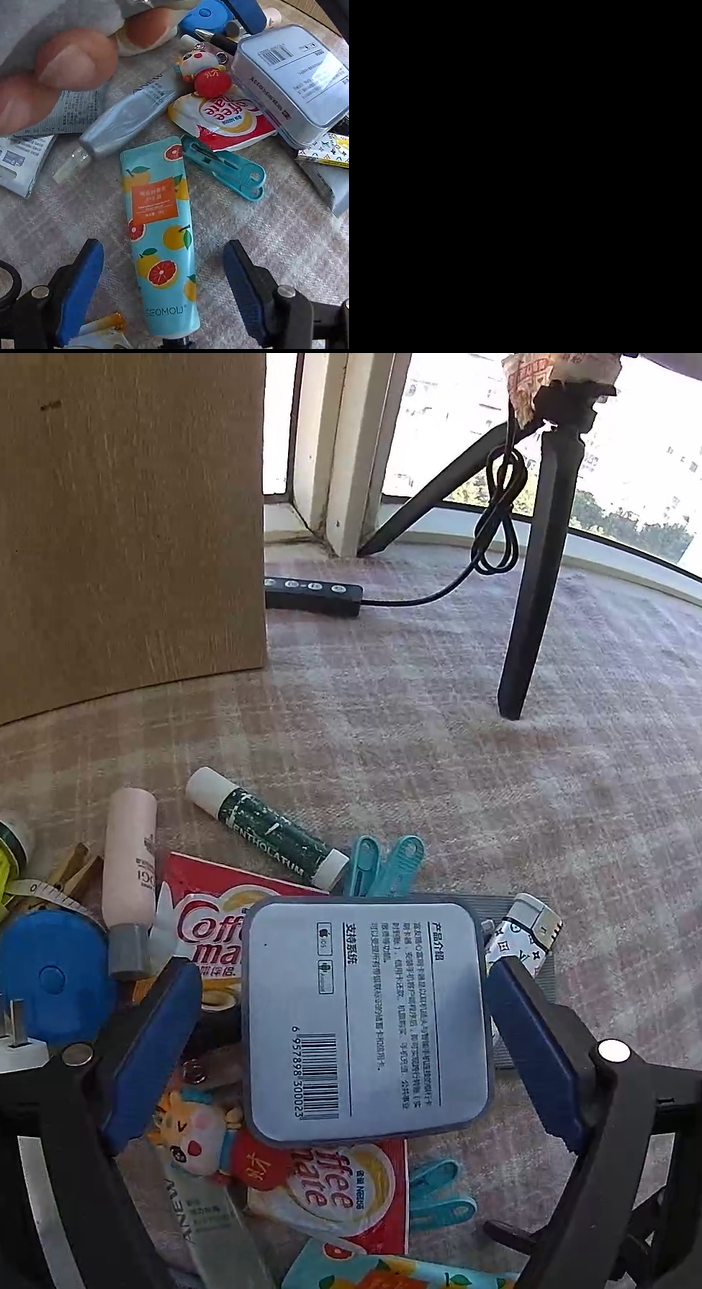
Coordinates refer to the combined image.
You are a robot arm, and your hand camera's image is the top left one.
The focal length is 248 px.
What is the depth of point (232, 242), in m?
0.108
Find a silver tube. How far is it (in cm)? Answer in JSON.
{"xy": [130, 116], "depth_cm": 14.6}
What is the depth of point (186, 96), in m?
0.146
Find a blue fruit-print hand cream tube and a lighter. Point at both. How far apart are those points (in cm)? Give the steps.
Blue fruit-print hand cream tube: at (162, 228), depth ≈ 11.4 cm
Lighter: at (343, 152), depth ≈ 12.1 cm
Difference in the image plane ≈ 11.7 cm
Depth difference = 12.1 - 11.4 = 0.7 cm
Distance = sqrt(difference in the image plane^2 + depth difference^2) = sqrt(11.7^2 + 0.7^2) = 11.7 cm
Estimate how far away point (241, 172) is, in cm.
13.0
